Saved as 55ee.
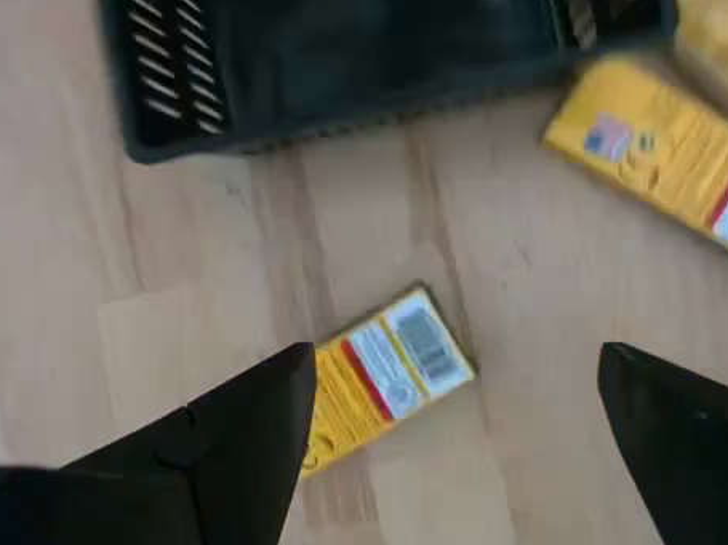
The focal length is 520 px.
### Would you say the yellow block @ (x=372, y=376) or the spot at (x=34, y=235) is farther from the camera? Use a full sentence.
Between the yellow block @ (x=372, y=376) and the spot at (x=34, y=235), the greater distance from the camera belongs to the spot at (x=34, y=235).

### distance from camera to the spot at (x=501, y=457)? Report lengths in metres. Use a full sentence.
The spot at (x=501, y=457) is at a depth of 0.19 m.

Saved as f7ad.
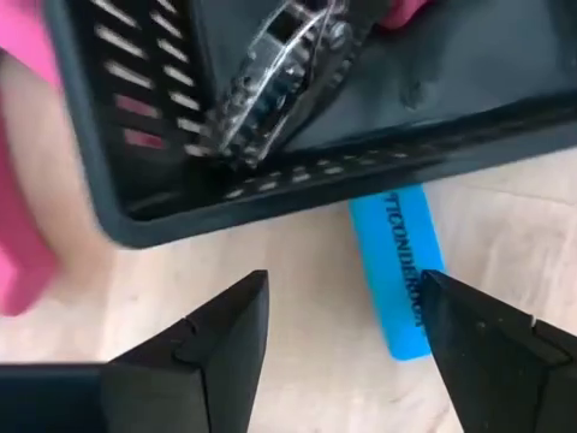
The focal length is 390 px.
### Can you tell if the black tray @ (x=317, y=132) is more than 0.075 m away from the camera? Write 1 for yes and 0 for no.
1

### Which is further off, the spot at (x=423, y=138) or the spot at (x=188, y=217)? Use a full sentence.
Of the spot at (x=423, y=138) and the spot at (x=188, y=217), the camera is farther from the spot at (x=423, y=138).

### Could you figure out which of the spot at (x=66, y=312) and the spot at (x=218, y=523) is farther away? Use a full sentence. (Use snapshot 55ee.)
Comparing the spot at (x=218, y=523) and the spot at (x=66, y=312), the more distant object is the spot at (x=66, y=312).

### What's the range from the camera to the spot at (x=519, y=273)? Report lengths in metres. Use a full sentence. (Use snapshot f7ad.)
The camera is separated from the spot at (x=519, y=273) by 0.12 m.

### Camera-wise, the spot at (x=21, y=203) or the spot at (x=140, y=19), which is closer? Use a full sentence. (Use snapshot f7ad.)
Of the spot at (x=21, y=203) and the spot at (x=140, y=19), the shallower in depth is the spot at (x=140, y=19).

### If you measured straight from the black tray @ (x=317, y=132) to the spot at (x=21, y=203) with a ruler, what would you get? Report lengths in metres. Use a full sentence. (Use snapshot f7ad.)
The estimated distance from the spot at (x=21, y=203) to the black tray @ (x=317, y=132) is 0.09 m.

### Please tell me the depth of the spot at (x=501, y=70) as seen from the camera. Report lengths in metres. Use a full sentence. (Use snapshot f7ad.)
From where the picture was taken, the spot at (x=501, y=70) is about 0.11 m away.

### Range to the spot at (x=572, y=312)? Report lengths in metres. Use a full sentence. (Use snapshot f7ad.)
From the lens, the spot at (x=572, y=312) is about 0.12 m away.

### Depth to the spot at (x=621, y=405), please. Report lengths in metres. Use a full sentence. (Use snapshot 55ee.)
The spot at (x=621, y=405) has a depth from the camera of 0.09 m.

